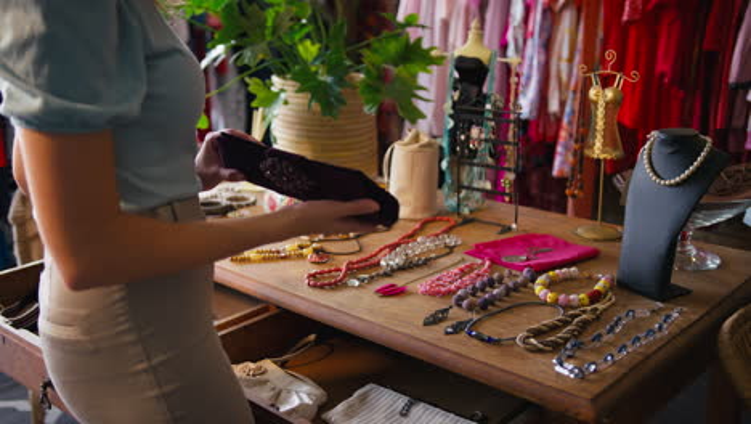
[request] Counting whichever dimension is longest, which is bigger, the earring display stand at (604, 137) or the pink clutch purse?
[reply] bigger is the earring display stand
